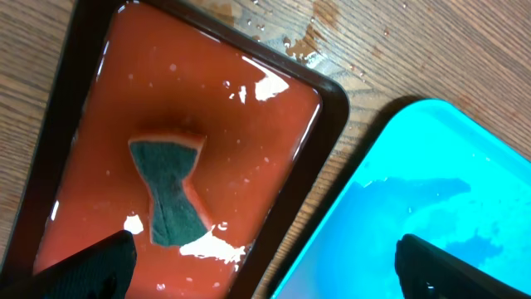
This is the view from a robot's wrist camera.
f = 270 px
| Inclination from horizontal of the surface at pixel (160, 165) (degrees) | 7° |
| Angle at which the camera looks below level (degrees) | 68° |
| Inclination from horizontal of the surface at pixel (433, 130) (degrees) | 2° |
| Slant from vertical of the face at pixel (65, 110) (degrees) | 8° |
